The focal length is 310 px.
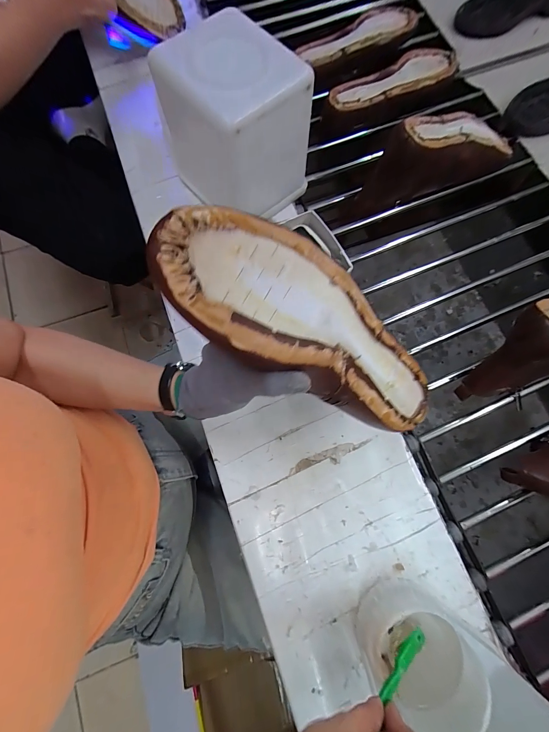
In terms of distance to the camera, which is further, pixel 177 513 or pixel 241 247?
pixel 177 513

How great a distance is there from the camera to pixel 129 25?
525 mm

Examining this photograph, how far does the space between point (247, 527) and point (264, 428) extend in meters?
0.116

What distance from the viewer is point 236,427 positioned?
38.8 centimetres

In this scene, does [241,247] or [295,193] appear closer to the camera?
[241,247]

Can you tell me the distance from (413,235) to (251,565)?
0.543 meters

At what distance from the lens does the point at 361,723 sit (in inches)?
8.90

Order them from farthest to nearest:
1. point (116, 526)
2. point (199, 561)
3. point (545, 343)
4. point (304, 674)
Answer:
point (199, 561) > point (545, 343) > point (304, 674) > point (116, 526)

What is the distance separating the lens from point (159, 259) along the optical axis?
169mm

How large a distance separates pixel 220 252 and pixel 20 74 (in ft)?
2.079

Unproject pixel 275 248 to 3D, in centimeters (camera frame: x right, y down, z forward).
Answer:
(0.1, -7.3, 19.2)

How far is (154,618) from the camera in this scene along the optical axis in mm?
406

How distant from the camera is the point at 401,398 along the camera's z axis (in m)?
0.267

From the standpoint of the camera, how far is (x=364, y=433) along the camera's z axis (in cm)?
39.1

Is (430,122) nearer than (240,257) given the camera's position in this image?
No

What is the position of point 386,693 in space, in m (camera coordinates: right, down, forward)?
(0.098, 0.287, 0.269)

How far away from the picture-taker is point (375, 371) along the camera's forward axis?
0.246 m

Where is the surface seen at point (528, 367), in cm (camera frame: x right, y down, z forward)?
(32.4, 0.2, 39.4)

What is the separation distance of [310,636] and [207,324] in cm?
35.9

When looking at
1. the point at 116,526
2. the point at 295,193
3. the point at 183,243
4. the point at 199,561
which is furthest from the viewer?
the point at 295,193

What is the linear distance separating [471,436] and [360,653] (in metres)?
0.416

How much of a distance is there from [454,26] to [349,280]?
0.926 m

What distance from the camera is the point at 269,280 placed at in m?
0.192
